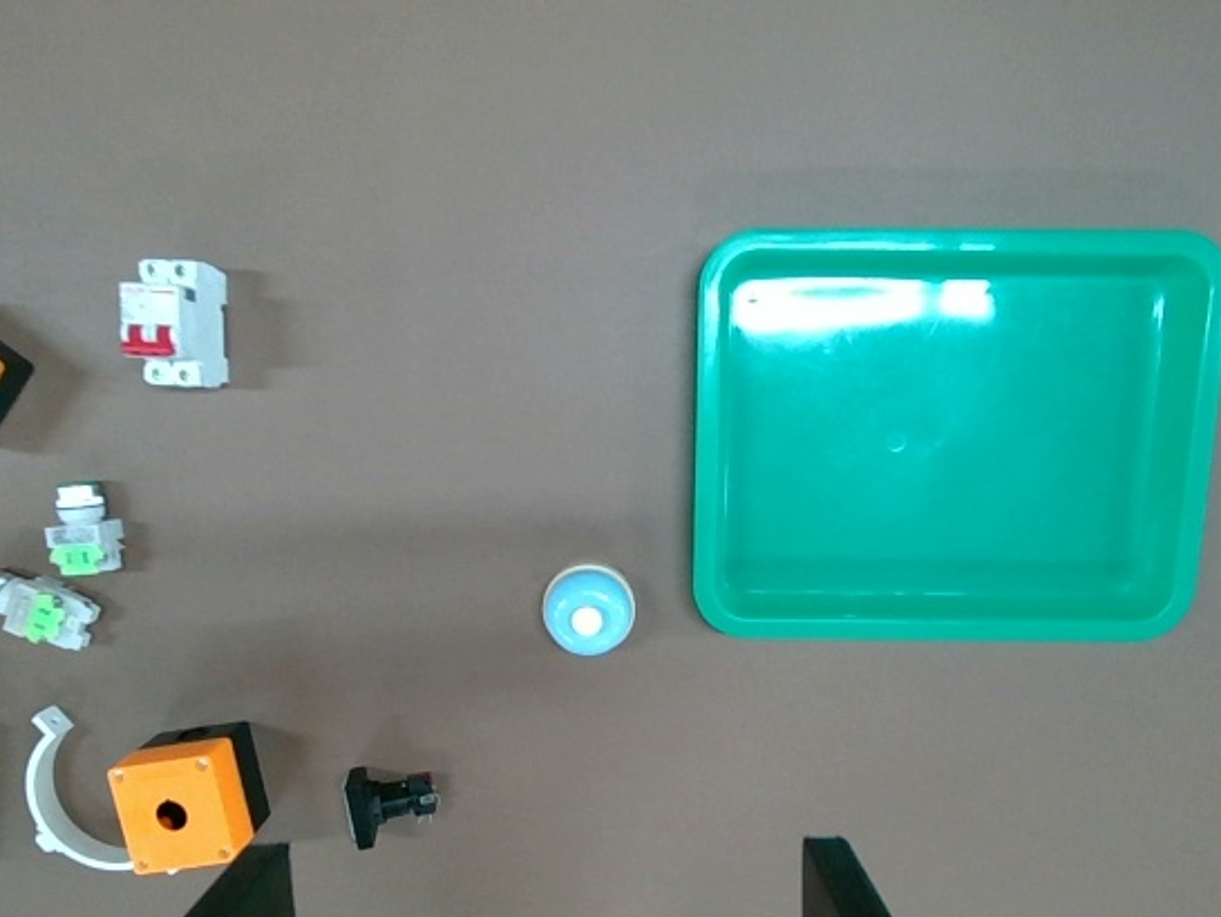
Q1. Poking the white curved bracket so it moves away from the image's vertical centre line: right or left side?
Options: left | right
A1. right

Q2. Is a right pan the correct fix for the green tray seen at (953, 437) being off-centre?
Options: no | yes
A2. yes

